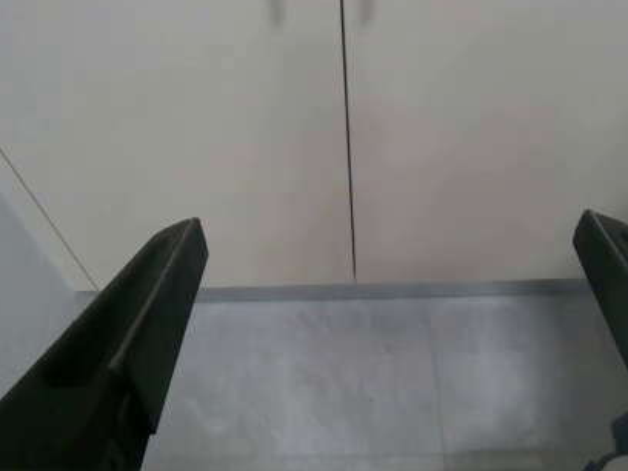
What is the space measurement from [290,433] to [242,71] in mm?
527

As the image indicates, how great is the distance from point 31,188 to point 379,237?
454mm

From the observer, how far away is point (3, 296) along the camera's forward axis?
66.6 cm

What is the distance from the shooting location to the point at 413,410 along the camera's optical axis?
76.1cm

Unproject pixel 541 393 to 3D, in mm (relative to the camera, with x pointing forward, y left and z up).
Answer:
(755, -362, -251)

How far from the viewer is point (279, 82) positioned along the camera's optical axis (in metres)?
0.53

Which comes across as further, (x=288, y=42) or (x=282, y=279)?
(x=282, y=279)

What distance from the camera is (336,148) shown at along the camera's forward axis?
58.9cm

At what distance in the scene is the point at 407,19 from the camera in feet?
1.54

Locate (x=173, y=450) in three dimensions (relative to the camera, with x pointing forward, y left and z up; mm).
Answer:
(755, 210, -323)

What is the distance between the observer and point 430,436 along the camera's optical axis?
2.399 ft

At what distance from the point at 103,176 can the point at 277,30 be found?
29.6cm

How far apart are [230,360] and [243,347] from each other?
3.3 cm

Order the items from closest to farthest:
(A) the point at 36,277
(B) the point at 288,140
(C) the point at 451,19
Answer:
(C) the point at 451,19, (B) the point at 288,140, (A) the point at 36,277

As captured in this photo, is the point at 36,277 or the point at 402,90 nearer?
the point at 402,90

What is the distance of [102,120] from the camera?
1.887ft

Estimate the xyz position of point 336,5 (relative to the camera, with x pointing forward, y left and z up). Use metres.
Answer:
(0.465, -0.022, 0.211)

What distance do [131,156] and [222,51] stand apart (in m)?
0.19

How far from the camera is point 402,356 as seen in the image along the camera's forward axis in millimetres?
826

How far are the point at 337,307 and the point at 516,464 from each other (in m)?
0.39

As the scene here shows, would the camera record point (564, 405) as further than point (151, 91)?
Yes

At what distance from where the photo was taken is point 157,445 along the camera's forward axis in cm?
76.2

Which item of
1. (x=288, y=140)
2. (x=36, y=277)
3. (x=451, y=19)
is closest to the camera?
(x=451, y=19)
